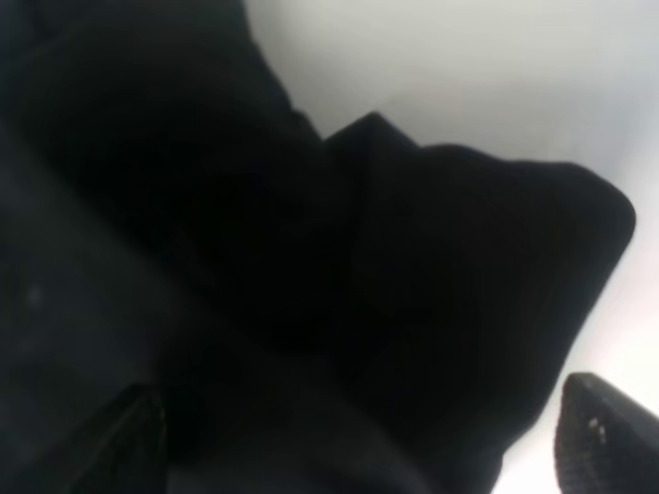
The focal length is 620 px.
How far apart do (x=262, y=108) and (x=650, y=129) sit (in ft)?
0.48

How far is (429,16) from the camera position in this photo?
211 millimetres

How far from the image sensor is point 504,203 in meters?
0.21

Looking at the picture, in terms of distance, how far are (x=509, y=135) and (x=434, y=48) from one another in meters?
0.04

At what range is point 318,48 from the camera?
206 mm

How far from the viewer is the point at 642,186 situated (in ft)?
0.78

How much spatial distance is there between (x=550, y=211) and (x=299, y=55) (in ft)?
0.32

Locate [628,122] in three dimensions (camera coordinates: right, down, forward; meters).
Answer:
(0.110, -0.044, 0.232)

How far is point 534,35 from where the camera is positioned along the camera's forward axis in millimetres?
219

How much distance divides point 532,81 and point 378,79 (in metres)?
0.06

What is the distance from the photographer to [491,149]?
22.3cm

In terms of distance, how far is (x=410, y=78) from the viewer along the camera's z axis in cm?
21.4

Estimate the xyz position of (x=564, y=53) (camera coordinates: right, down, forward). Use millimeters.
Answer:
(83, -67, 222)

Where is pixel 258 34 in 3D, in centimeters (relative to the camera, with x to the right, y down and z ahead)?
(-2.2, -6.7, 20.2)

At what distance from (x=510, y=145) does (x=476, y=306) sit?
0.06 metres

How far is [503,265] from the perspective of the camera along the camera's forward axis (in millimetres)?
209

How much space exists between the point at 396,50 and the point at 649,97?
0.10 metres

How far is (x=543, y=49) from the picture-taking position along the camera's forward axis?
0.22 meters
